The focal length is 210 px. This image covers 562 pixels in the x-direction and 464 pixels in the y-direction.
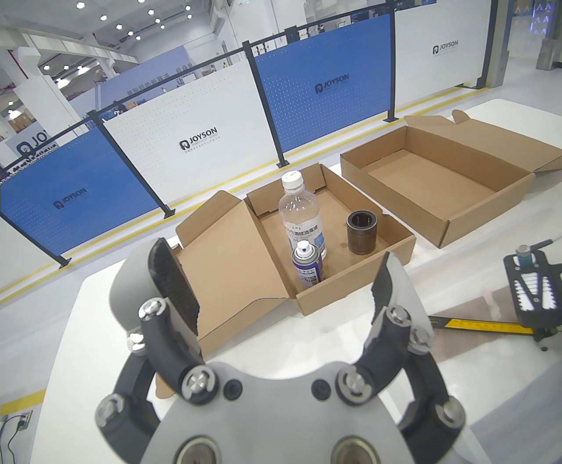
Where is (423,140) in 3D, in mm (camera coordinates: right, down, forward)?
(377, -256, 520)

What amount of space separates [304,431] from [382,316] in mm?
50

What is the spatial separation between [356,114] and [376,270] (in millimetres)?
2653

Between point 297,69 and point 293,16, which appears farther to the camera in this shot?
point 293,16

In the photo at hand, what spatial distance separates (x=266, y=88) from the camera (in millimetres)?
2006

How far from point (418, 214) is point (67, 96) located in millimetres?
4017

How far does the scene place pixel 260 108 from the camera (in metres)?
2.104

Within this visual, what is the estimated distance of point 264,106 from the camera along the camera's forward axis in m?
2.093

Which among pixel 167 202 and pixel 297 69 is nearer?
pixel 297 69

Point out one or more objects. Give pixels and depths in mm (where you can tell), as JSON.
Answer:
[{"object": "clear bottle", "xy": [300, 214]}, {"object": "spray can", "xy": [307, 265], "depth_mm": 306}, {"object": "dark cylindrical bearing", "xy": [361, 230], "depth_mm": 351}]

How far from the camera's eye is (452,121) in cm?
60.4

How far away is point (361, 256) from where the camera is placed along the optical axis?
0.394 meters

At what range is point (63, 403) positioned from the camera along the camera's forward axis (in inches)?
13.87

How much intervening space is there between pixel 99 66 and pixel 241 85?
223.5cm

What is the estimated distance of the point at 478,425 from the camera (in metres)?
0.202

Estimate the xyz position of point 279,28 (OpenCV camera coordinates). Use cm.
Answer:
(3.5, -242.3, 227.1)

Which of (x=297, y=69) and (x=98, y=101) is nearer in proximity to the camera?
(x=297, y=69)

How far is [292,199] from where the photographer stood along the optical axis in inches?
12.54
